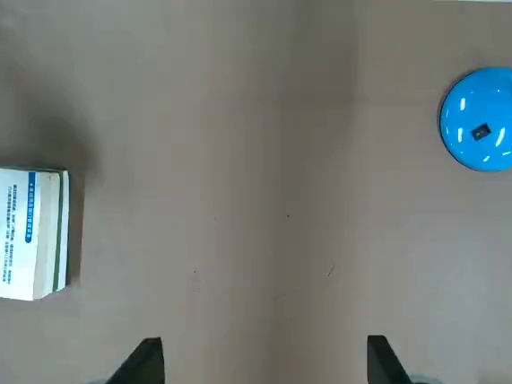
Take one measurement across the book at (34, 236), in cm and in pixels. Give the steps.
Real size ~ 16.8 cm
Endpoints: (34, 170), (34, 299)
Apparent size = 299 - 170 = 129 px
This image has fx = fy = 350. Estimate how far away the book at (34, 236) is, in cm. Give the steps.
Depth = focal length * real size / apparent size = 350 * 16.8 / 129 = 45.6 cm
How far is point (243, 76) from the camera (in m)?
0.476
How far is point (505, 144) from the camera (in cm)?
45.9
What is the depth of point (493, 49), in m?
0.470
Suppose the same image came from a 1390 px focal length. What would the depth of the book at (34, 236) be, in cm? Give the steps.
Depth = focal length * real size / apparent size = 1390 * 16.8 / 129 = 181.0 cm
